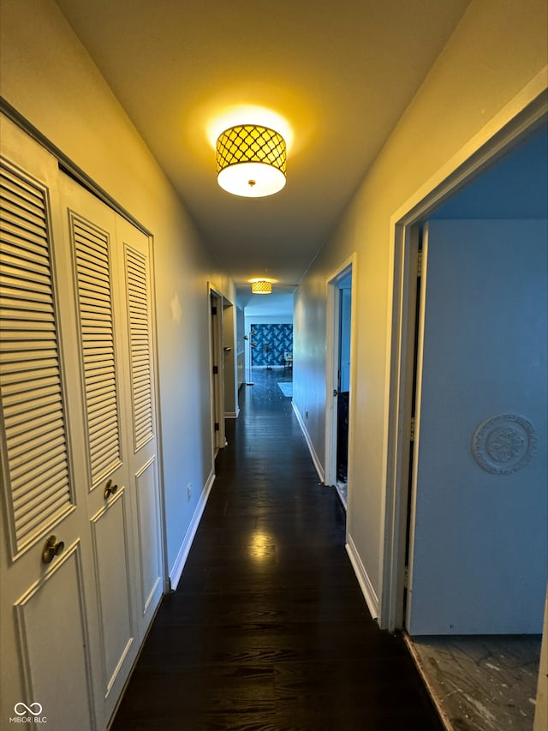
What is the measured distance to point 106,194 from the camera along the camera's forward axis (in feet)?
3.71

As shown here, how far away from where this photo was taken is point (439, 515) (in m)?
1.44

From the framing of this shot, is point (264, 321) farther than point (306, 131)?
Yes

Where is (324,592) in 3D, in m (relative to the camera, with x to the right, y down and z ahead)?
(0.31, 1.37, 1.80)

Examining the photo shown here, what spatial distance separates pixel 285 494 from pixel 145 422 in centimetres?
186

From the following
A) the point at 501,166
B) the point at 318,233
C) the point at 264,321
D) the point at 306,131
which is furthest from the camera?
the point at 264,321

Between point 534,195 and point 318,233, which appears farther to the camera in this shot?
point 318,233

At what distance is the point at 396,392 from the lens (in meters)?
1.41

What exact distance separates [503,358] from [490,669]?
142 cm

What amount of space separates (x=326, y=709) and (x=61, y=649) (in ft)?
3.55

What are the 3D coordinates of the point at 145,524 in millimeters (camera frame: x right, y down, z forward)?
(-645, 799, 1510)

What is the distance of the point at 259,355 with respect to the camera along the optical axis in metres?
13.8

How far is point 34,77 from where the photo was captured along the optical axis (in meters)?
0.77

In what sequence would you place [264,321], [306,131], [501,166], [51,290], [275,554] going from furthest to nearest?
[264,321], [275,554], [306,131], [501,166], [51,290]

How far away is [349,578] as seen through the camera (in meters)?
1.91

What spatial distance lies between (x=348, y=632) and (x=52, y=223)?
7.13 ft

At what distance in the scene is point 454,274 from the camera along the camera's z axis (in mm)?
1326

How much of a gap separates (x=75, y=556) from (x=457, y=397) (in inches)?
63.6

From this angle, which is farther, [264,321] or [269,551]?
[264,321]

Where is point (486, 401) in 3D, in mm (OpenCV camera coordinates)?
(986, 167, 1388)

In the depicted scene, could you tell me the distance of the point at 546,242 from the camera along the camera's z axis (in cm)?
130

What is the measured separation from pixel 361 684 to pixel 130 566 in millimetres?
1149

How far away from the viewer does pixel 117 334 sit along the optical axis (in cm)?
124
